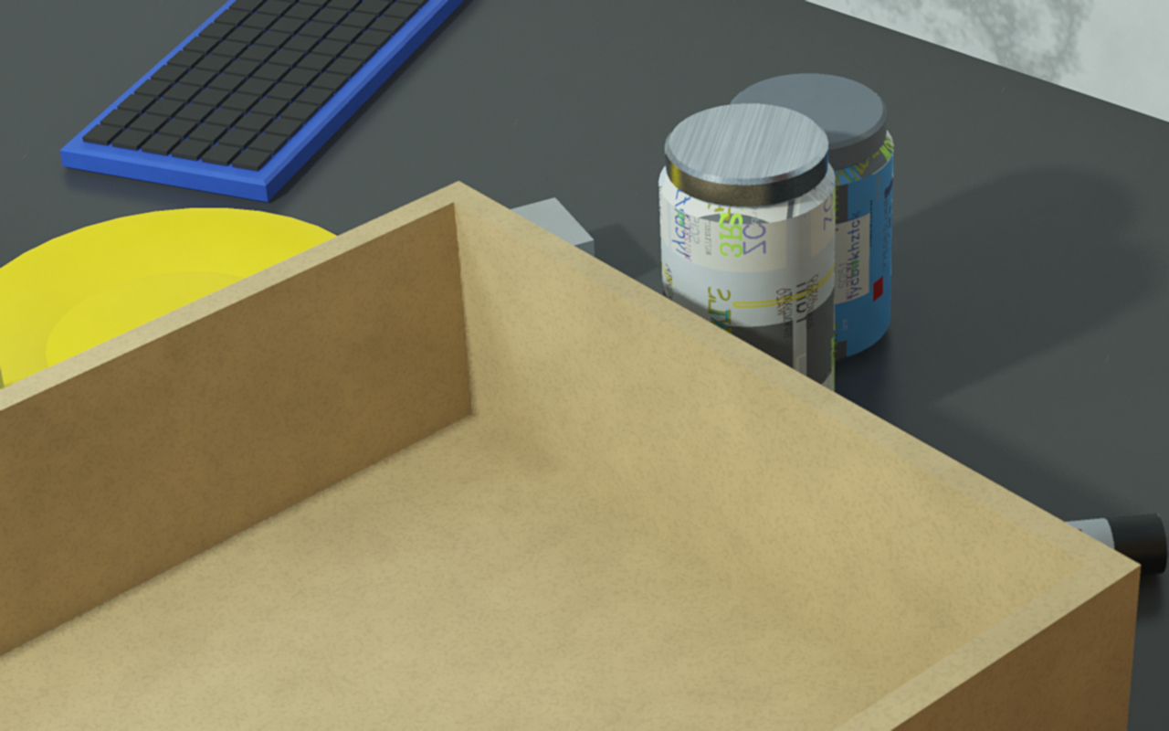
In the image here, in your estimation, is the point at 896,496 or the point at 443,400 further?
the point at 443,400

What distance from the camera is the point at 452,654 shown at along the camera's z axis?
1.152 meters

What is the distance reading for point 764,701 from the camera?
111.8 centimetres

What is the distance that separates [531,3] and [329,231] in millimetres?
286

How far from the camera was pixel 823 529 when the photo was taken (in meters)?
1.115

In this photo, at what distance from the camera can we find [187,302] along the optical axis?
1394 mm

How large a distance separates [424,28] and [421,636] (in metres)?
0.566

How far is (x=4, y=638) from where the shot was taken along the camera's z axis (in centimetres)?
116.3

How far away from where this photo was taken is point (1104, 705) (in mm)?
1018

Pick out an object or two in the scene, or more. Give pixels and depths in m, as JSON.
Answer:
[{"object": "jar", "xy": [753, 230], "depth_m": 1.186}]

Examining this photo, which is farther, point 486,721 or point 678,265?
point 678,265

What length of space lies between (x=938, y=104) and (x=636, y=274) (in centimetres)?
24.3

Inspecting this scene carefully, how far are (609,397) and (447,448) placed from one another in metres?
0.111

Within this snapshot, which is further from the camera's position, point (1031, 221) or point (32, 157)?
point (32, 157)

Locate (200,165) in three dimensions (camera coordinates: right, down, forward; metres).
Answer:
(-0.211, -0.110, 1.494)

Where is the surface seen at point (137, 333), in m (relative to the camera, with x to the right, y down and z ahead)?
(-0.190, -0.014, 1.156)

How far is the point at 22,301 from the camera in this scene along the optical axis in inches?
54.72

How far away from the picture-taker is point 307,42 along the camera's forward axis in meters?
1.606
